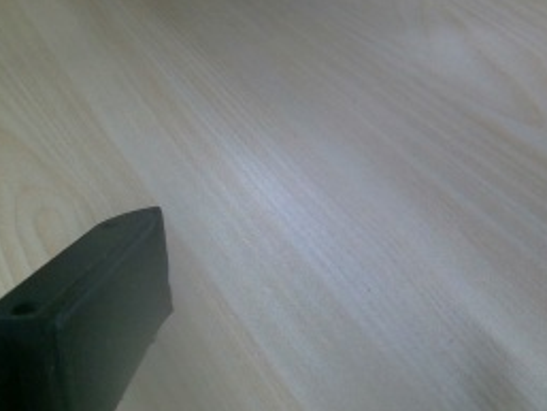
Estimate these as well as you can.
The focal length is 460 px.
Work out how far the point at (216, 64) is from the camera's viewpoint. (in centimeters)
Somewhere near 20.4 cm.
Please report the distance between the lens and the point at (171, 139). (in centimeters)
The camera is 18.8 cm from the point at (171, 139).
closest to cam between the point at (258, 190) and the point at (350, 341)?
The point at (350, 341) is nearer the lens.
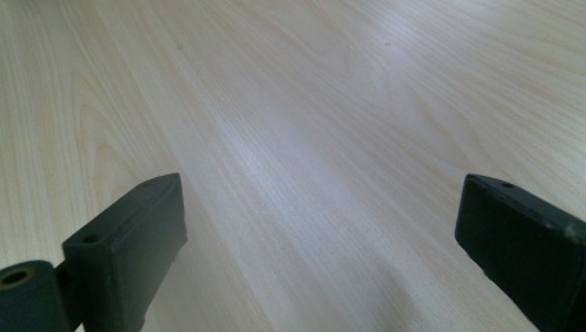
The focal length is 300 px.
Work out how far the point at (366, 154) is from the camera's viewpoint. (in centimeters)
Somewhere near 17.3 cm.
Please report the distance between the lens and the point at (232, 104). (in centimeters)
The camera is 20.0 cm from the point at (232, 104).
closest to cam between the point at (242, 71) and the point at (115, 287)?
The point at (115, 287) is nearer the lens.
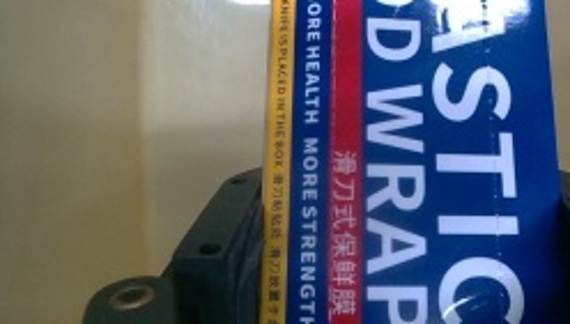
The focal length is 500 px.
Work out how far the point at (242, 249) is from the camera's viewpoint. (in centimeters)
Somewhere near 7.8 cm.
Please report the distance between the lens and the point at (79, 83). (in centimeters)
The camera is 16.9 cm from the point at (79, 83).
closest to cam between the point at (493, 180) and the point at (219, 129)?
The point at (493, 180) is nearer the lens.
